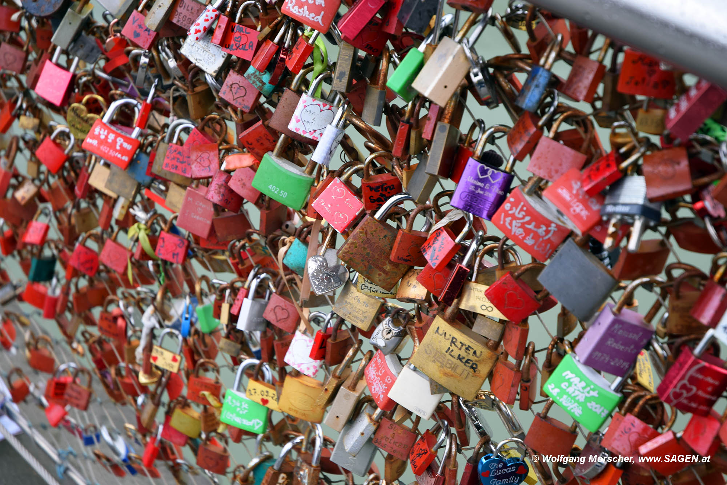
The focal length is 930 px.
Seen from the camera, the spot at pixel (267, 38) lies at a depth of 709 mm.
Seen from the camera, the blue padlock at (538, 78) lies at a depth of 559 mm.
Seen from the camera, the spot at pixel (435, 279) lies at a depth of 638 mm.
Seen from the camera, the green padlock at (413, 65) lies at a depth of 602 mm.
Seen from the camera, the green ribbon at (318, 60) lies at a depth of 679 mm.
